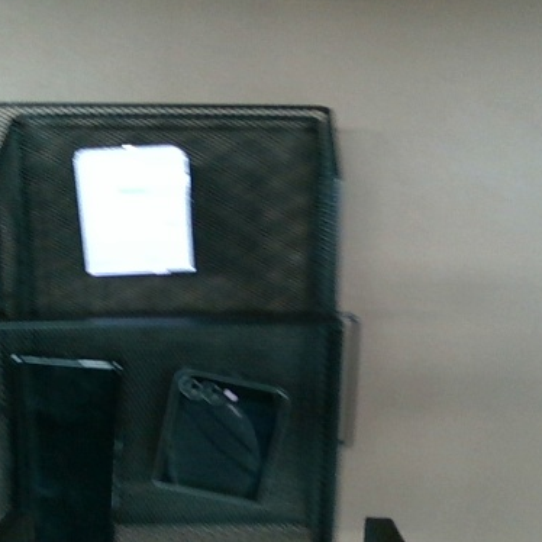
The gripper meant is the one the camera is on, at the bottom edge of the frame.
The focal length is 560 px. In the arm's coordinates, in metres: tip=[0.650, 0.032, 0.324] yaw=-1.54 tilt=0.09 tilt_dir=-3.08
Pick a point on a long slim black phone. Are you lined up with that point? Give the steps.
Long slim black phone: pixel (68, 396)
Spot straight below the gripper: (223, 319)
Error right in the picture ≈ -0.132 m
Error up in the picture ≈ -0.060 m
Picture right, in the arm's axes = (cos(yaw), sin(yaw)) = (cos(-1.54), sin(-1.54)) = (0.031, -1.000)
Picture up, in the arm's axes = (-sin(yaw), cos(yaw)) = (1.000, 0.031)
Move = error right * picture right + error up * picture up = -0.132 * (0.031, -1.000) + (-0.060) * (1.000, 0.031) = (-0.064, 0.130) m
Goal = tip + move = (0.650, 0.032) + (-0.064, 0.130) = (0.586, 0.162) m
Length of the move = sqrt((-0.064)^2 + 0.130^2) = 0.145 m
Lined up (within 0.02 m)? 0.145 >= 0.02, so no
